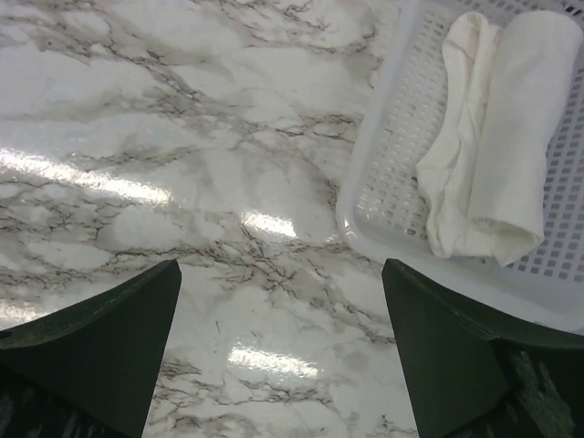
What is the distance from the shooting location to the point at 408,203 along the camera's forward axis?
0.398 meters

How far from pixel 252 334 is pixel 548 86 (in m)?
0.392

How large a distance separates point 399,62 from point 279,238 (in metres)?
0.199

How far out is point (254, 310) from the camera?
14.56 inches

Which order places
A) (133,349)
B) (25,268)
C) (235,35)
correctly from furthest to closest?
1. (235,35)
2. (25,268)
3. (133,349)

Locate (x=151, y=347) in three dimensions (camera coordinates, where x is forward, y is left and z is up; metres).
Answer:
(0.121, 0.048, -0.043)

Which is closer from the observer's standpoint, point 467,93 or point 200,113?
point 200,113

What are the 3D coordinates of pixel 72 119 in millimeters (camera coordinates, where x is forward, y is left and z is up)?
(344, 216, 98)

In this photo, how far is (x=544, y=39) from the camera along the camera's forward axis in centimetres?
36.2

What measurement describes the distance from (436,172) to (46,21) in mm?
422

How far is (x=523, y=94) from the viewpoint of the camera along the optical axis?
0.360 m

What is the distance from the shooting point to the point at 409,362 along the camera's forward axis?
0.392 ft

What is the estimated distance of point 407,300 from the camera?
0.120 meters

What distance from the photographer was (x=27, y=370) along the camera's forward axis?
0.066 meters

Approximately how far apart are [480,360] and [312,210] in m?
0.314

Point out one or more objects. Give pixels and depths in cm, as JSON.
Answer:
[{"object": "white perforated tray", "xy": [383, 192], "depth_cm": 39.3}, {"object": "rolled white cloth", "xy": [497, 137], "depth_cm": 36.7}]

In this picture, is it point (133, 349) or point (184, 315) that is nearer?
point (133, 349)

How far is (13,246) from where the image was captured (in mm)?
332
